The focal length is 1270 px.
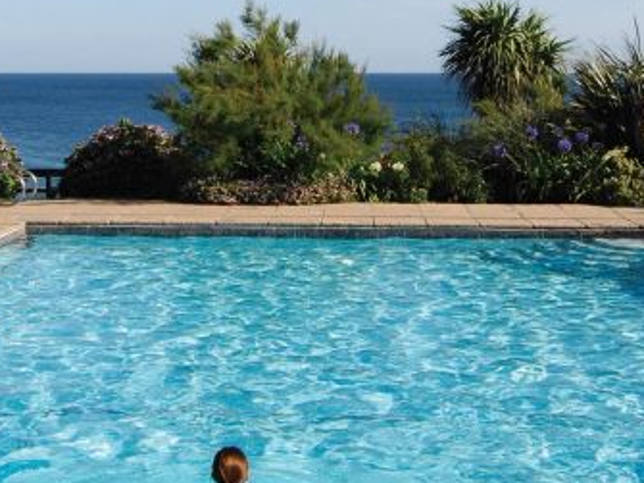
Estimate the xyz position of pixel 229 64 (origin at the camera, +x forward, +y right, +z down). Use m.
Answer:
(18.86, -1.37, -2.62)

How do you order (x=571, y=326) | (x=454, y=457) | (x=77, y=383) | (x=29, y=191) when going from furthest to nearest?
(x=29, y=191) > (x=571, y=326) > (x=77, y=383) > (x=454, y=457)

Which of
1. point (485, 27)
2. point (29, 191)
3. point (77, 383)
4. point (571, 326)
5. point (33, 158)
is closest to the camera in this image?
point (77, 383)

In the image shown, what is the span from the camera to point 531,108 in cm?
1968

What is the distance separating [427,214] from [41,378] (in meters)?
8.75

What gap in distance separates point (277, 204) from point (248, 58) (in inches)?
97.6

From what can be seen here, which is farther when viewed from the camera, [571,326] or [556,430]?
[571,326]

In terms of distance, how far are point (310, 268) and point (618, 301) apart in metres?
3.55

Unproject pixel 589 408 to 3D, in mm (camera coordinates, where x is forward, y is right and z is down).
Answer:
(8869, 1843, 1156)

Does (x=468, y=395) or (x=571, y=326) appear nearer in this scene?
(x=468, y=395)

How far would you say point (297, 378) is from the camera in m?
9.61

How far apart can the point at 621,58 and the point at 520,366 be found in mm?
10367

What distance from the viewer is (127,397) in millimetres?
9010

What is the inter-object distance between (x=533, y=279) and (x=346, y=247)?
293 centimetres

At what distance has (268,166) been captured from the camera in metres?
18.8

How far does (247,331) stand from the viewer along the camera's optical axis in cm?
1114

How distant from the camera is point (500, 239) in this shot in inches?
637

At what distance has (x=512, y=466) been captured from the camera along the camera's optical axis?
25.4 feet

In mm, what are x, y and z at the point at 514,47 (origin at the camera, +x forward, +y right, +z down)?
(23896, 3557, -3598)

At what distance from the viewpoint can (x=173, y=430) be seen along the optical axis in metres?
8.30

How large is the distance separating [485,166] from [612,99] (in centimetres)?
209

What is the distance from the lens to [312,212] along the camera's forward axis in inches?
689
